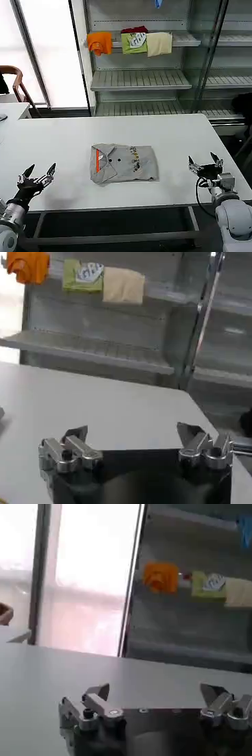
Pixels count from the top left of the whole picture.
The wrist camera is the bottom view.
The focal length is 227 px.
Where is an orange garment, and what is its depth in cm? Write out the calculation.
Position in the image: (159, 575)
Opposite edges: (141, 577), (178, 577)
Span in pixels = 178 - 141 = 37 px
Actual span: about 18.7 cm
Depth = focal length * actual span / span in pixels = 227 * 18.7 / 37 = 114.7 cm
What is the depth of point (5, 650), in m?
0.584
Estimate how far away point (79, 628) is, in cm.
178.8
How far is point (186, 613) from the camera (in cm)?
158.8
